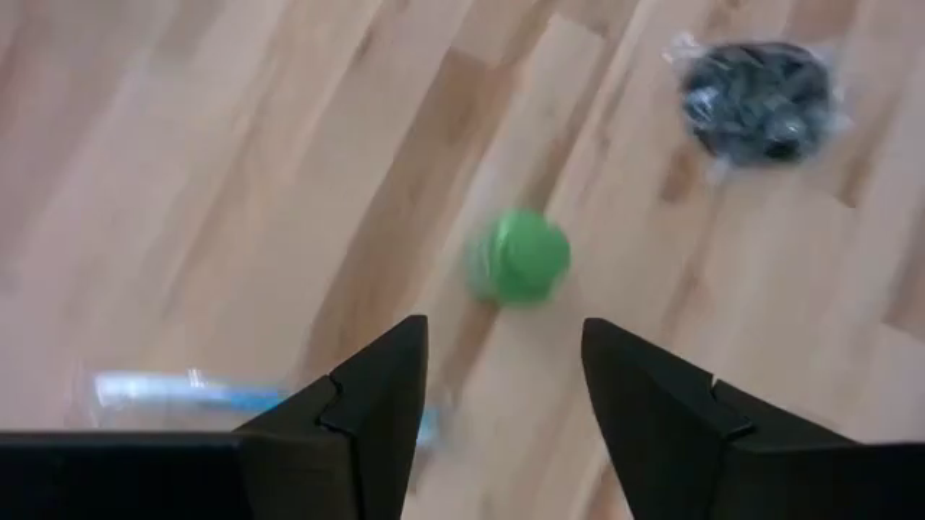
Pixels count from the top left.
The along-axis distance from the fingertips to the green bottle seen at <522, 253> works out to five centimetres.
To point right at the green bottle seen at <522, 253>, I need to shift one centimetre to the right and zero centimetres up.
